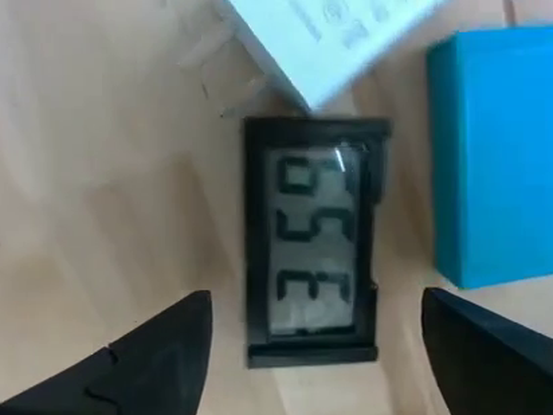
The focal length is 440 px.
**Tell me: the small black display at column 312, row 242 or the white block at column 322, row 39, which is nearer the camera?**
white block

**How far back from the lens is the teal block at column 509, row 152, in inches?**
4.2

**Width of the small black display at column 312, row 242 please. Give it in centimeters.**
3.3

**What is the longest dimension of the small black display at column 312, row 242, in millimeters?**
63

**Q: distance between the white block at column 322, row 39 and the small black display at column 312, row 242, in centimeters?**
4.7

